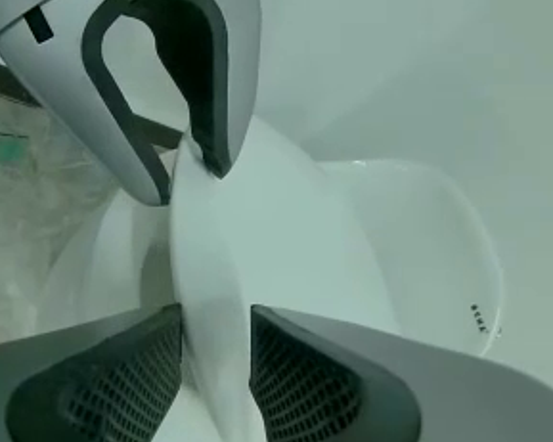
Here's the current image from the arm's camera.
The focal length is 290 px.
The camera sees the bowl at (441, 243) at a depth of 47.5 centimeters.
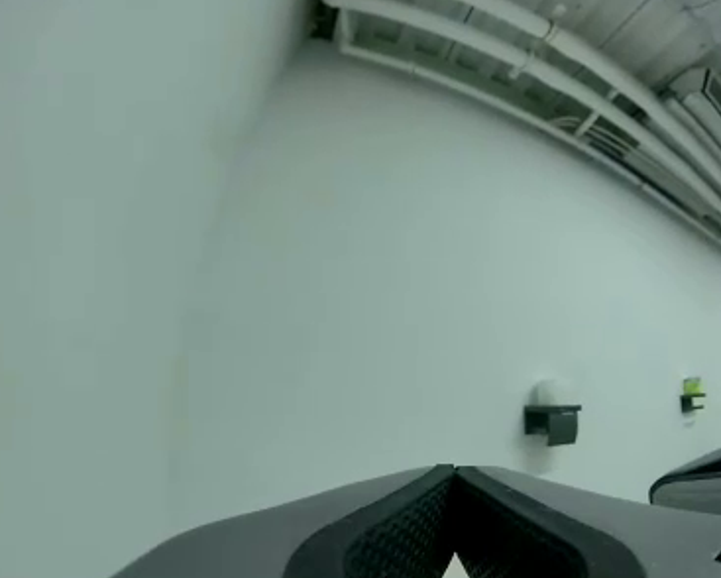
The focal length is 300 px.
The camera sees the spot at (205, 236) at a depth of 85.8 centimeters.
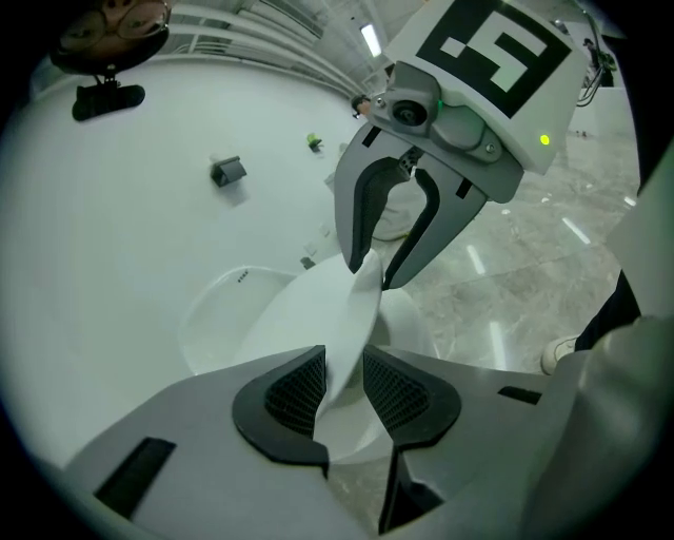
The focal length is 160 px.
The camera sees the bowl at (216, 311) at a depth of 38.2 centimeters.
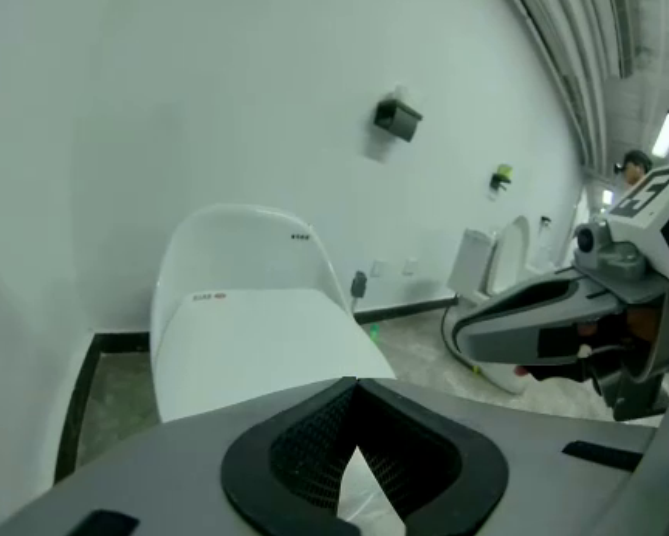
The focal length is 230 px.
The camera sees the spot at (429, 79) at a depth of 88.8 centimeters.
